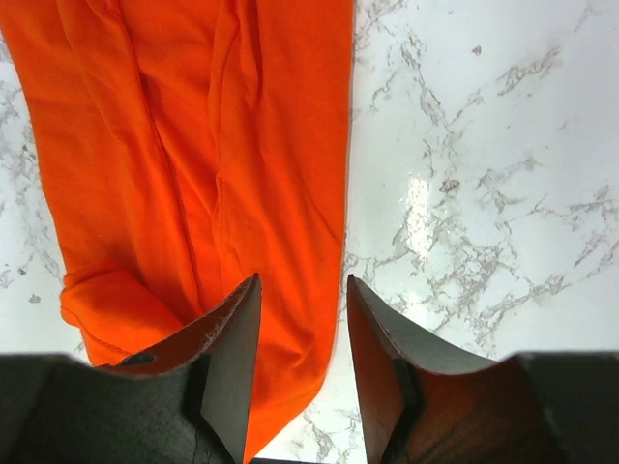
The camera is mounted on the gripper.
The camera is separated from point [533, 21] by 8.6 inches.
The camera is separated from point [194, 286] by 10.9 inches.
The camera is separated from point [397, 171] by 9.8 inches.
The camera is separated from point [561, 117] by 9.0 inches.
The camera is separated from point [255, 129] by 9.5 inches.
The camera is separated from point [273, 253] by 10.1 inches.
